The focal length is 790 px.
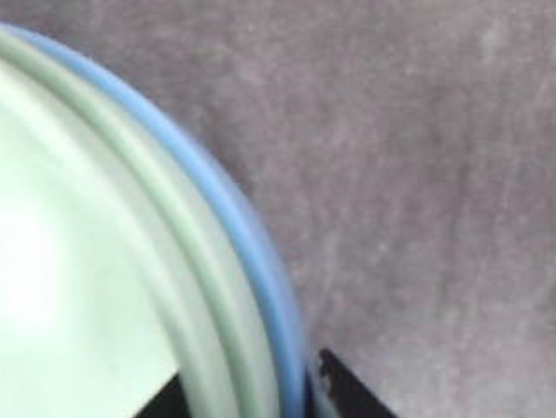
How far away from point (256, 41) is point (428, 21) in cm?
4.0

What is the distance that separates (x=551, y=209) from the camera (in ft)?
0.560

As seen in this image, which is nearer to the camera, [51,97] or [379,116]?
[51,97]

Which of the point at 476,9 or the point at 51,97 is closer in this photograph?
the point at 51,97

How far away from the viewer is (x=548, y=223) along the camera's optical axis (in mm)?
171

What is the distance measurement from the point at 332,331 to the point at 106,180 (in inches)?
3.59

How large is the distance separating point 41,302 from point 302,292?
0.192ft

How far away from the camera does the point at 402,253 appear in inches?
6.97

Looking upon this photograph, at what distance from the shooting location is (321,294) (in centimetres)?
18.0

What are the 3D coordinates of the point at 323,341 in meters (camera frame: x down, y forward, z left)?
(0.030, 0.180, -0.010)

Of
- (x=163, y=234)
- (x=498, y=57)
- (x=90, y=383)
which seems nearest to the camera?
(x=163, y=234)

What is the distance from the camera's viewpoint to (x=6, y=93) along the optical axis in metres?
0.104

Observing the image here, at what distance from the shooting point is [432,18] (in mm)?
179

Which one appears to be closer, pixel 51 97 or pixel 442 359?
pixel 51 97

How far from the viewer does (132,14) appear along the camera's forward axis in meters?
0.195

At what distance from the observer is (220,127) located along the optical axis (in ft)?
0.617

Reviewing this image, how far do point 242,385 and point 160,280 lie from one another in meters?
0.020

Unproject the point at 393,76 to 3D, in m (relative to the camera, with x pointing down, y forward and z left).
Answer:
(-0.030, 0.180, -0.026)

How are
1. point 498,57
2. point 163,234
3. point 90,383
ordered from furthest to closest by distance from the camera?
point 498,57 > point 90,383 > point 163,234

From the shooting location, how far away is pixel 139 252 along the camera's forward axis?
0.099m

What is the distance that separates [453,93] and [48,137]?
103mm

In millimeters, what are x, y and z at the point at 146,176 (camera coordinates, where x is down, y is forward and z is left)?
(-5, 109, 18)

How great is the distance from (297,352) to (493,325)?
6.7 centimetres
